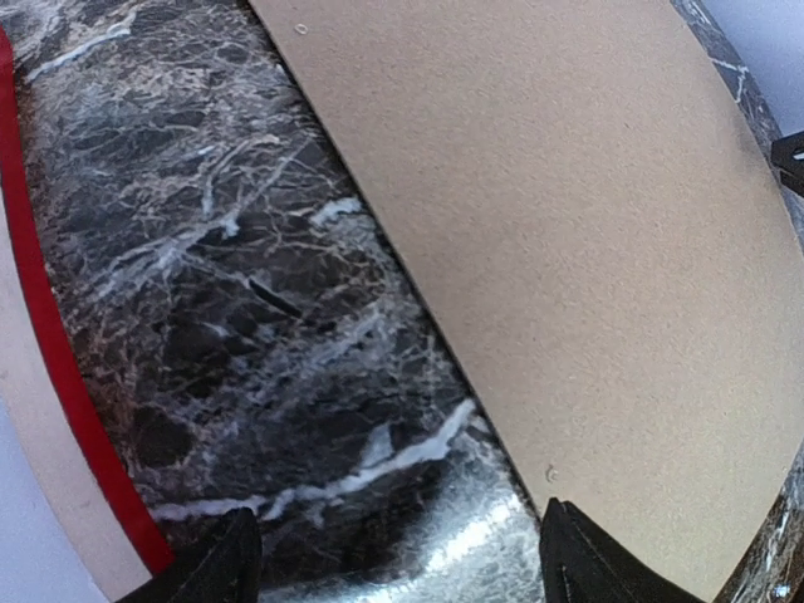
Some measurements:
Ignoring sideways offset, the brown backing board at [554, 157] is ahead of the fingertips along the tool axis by 0.098 metres.
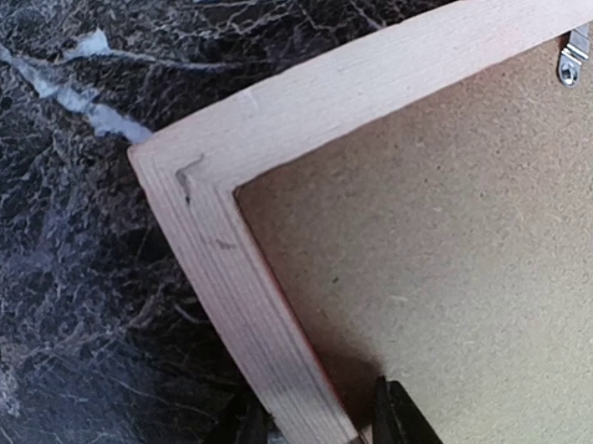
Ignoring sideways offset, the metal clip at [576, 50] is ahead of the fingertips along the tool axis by 0.045 metres.
